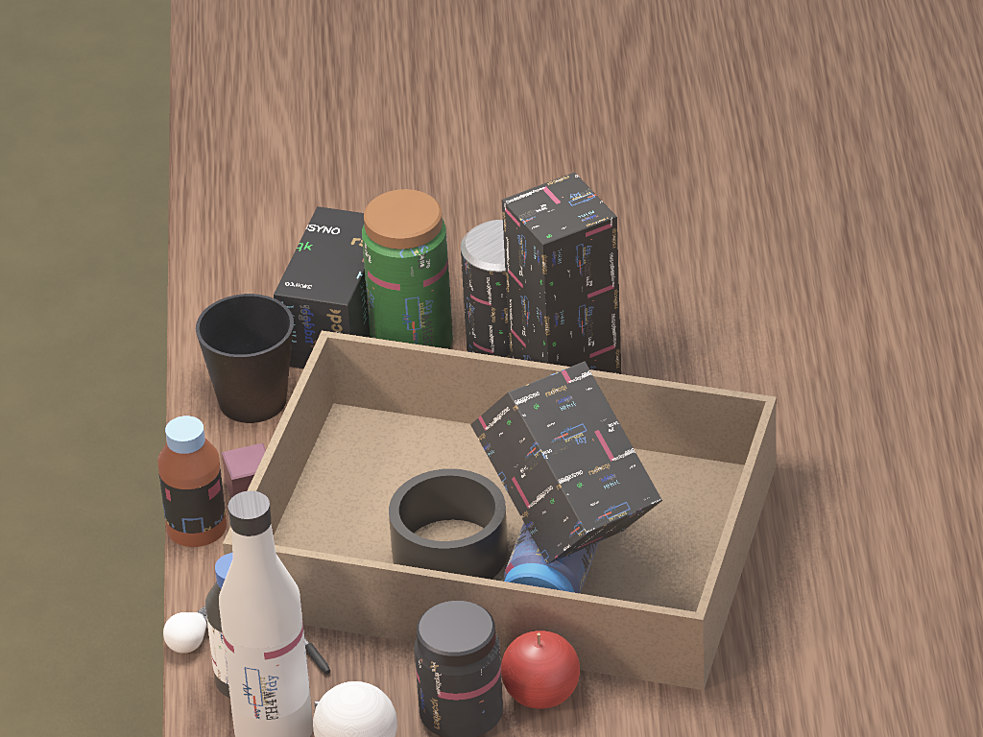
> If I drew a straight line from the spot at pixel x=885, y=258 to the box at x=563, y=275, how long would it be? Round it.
They're about 0.4 metres apart.
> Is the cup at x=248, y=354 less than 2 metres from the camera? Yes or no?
no
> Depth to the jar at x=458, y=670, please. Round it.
3.0 metres from the camera.
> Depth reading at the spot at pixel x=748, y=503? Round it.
3.1 metres.
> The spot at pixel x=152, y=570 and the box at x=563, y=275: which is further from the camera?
Probably the spot at pixel x=152, y=570.
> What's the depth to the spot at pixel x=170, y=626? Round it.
3.1 metres from the camera.
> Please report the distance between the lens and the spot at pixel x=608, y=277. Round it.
I'd say 3.2 metres.
